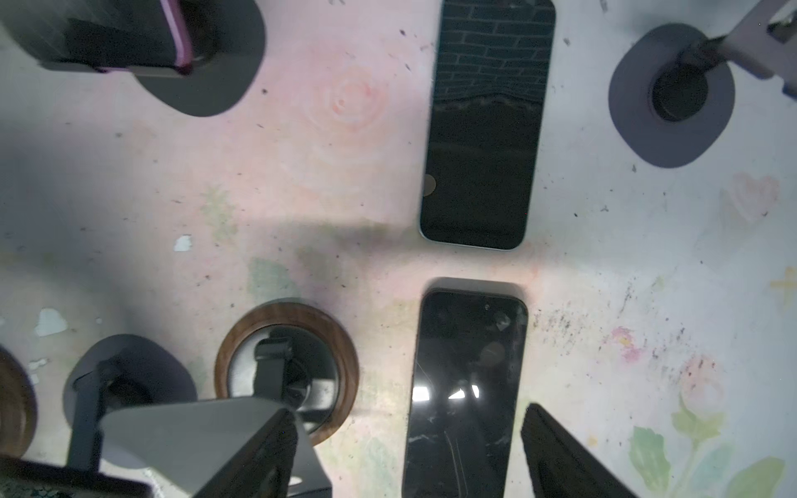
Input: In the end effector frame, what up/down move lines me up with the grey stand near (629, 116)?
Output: Estimate: 8.4 cm up.
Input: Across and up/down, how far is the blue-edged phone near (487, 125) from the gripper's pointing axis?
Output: It's 5.4 cm right and 7.9 cm up.
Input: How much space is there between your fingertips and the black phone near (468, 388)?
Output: Estimated at 10.7 cm.
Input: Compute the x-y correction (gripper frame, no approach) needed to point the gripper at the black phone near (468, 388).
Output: The gripper should go 4.4 cm right and 6.8 cm down.
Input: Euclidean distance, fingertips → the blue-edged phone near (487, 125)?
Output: It's 16.3 cm.
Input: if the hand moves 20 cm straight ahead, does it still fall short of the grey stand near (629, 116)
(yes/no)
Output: No
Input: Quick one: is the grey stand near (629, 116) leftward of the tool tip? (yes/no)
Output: No
